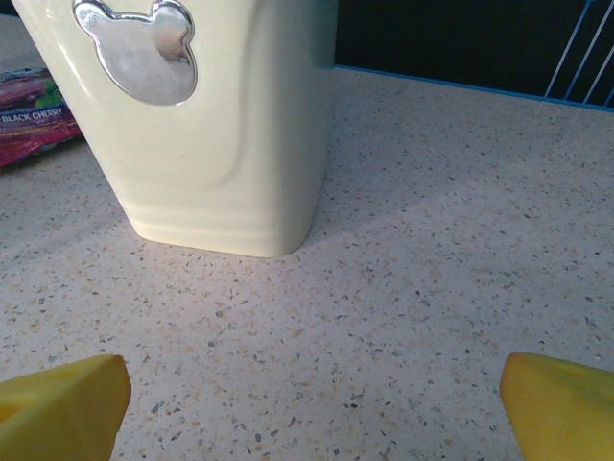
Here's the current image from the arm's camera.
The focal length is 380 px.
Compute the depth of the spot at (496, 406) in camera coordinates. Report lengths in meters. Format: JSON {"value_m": 0.16}
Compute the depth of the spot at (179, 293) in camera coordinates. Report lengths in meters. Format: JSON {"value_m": 0.21}
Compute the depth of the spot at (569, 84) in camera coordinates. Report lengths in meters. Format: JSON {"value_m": 0.37}
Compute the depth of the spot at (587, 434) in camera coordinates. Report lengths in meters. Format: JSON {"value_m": 0.07}
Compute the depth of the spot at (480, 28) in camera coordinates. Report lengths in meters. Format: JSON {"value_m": 0.37}
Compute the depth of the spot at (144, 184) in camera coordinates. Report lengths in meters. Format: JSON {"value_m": 0.20}
